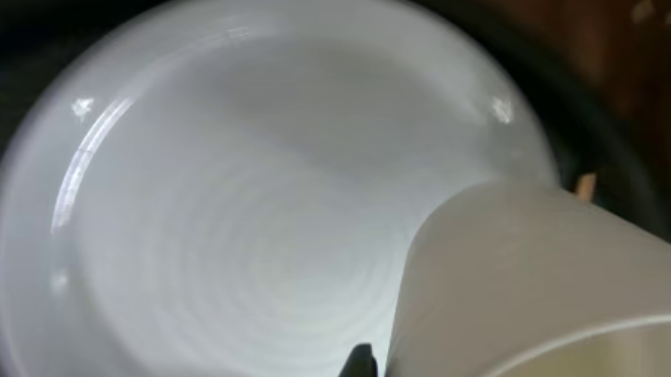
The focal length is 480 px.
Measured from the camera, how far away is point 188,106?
0.17 meters

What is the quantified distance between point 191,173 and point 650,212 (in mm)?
185

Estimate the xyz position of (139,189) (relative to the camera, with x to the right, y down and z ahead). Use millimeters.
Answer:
(-65, 1, 170)

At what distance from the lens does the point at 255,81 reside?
0.552 ft

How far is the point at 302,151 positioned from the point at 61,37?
0.08 meters

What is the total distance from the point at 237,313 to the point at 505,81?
13.0cm

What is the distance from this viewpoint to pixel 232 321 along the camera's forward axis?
186 millimetres

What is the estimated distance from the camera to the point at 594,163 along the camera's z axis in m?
0.19

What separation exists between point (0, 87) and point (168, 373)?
0.360 feet

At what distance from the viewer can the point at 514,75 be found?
17.3 centimetres

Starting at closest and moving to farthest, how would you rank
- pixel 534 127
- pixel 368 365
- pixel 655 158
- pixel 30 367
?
pixel 368 365, pixel 30 367, pixel 534 127, pixel 655 158

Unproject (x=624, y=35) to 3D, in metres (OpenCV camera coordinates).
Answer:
(0.122, -0.065, 0.192)

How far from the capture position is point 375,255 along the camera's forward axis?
0.622 ft

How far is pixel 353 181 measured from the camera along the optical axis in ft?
0.60

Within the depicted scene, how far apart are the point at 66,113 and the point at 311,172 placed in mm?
77

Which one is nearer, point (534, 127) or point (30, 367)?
point (30, 367)

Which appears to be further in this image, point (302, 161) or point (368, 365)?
point (302, 161)

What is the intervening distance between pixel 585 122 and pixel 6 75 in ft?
0.64

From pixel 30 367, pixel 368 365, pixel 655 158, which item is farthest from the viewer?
pixel 655 158

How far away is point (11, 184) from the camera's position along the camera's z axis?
0.494ft

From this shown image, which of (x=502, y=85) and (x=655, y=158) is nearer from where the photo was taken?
(x=502, y=85)

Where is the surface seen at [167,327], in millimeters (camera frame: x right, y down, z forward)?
(-60, 50, 182)

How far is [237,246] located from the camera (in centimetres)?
18.0
